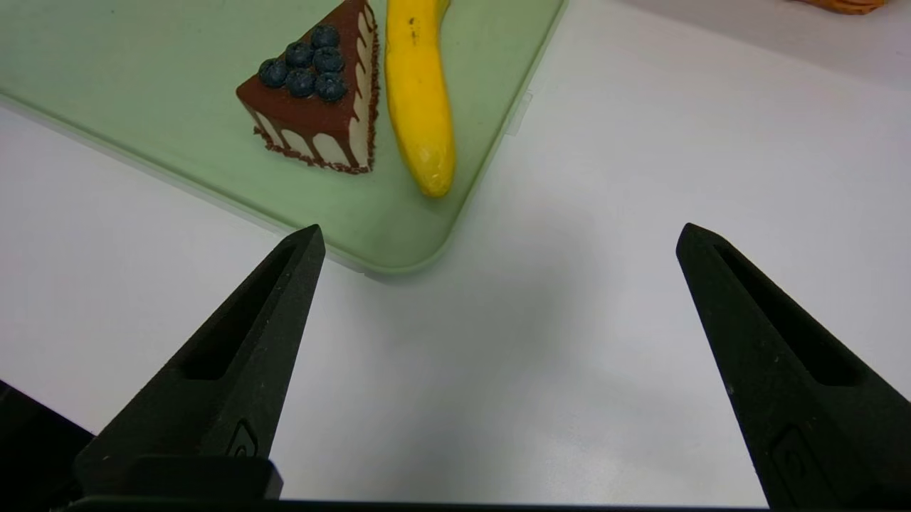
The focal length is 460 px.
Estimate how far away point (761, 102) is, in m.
0.273
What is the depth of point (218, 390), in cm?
7.0
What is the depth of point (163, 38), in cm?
30.9
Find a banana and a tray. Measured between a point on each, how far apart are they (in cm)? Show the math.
Banana: pixel (415, 82), depth ≈ 24.6 cm
Tray: pixel (128, 68), depth ≈ 30.5 cm
Gap in the image plane ≈ 20.0 cm
Depth gap = 30.5 - 24.6 = 5.9 cm
Straight-line distance = sqrt(gap in the image plane^2 + depth gap^2) = sqrt(20.0^2 + 5.9^2) = 20.9 cm
